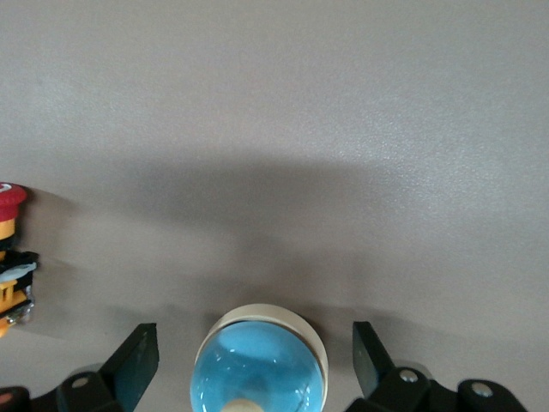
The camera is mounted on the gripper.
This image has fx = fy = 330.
> Tell me the distance from the viewpoint to the bell at (256,366). I need it in centimetres.
Roughly 13.3 cm
> Distance of pixel (143,285) from the lens, in centimetres?
Roughly 16.9 cm
> What's the z-distance of pixel (515,384) from the camera, in centimetres?
Roughly 14.9 cm
> Kindly provide the distance between pixel (535,308) and the bell at (256,366). I need it in centimetres.
Roughly 12.4 cm
> How far from the camera would you say pixel (535,308) is, in centimetres?
Roughly 14.4 cm
